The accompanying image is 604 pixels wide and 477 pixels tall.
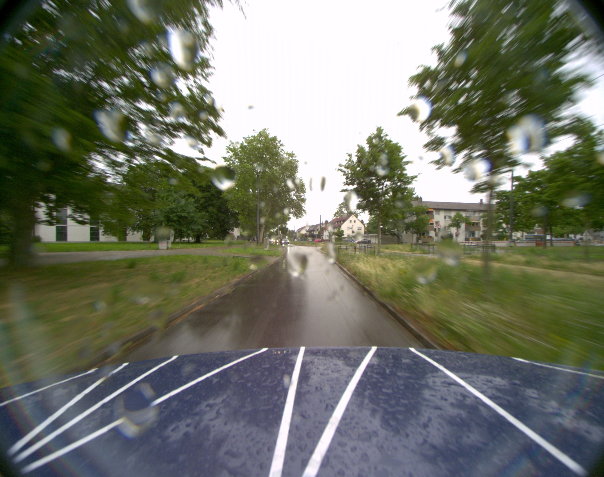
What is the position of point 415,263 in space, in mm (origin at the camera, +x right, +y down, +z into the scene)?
(4753, 959, 8982)

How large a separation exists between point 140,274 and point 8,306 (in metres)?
3.52

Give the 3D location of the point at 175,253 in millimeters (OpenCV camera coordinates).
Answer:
(-9863, 976, 16319)

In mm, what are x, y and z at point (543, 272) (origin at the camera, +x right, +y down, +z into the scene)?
(10994, 1436, 9693)

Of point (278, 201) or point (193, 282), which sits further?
point (278, 201)

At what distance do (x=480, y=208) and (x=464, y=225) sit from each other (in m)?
6.03

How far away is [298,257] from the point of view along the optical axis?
1845 centimetres

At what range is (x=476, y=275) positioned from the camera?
566 cm

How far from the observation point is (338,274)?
9677 mm

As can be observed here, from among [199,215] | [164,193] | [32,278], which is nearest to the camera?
[32,278]

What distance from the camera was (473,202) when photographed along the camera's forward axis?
5.07 metres

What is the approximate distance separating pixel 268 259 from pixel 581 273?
16.4 meters

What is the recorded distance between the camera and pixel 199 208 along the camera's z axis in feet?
112

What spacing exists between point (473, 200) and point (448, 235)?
54.8m

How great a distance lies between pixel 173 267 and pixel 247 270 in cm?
310

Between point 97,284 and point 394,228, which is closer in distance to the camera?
point 97,284

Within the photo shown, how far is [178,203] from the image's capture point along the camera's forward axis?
2915 cm

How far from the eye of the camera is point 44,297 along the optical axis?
15.0ft

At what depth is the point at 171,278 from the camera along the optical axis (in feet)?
23.4

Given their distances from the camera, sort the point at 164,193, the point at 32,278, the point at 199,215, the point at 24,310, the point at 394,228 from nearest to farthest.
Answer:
the point at 24,310
the point at 32,278
the point at 199,215
the point at 164,193
the point at 394,228

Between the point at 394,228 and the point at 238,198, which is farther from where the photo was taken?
the point at 394,228

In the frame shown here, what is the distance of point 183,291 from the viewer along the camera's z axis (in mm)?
5971

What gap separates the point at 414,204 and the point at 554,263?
122 ft
